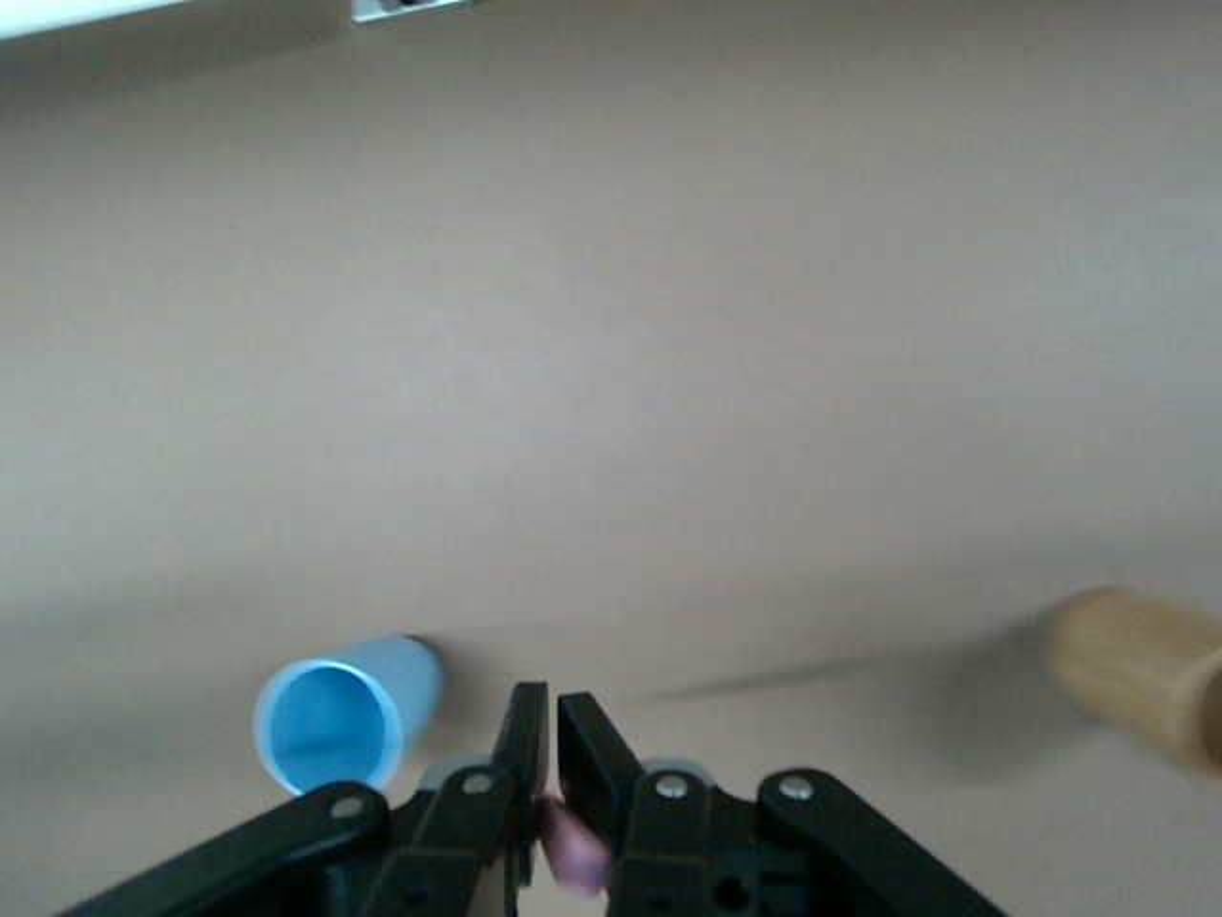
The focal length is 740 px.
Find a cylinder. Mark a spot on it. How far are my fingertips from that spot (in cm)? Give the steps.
Where the fingertips would meet: pixel (567, 730), depth ≈ 16.4 cm
Cylinder: pixel (1135, 654), depth ≈ 38.2 cm
Ahead = object depth - fingertip depth = 38.2 - 16.4 = 21.8 cm
Right of the fingertips ≈ 28.2 cm
Down from the fingertips ≈ 4.1 cm
Distance = sqrt(ahead^2 + right^2 + down^2) = sqrt(21.8^2 + 28.2^2 + 4.1^2) = 35.9 cm
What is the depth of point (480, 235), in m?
0.489
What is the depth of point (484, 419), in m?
0.492
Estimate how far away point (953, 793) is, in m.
0.465
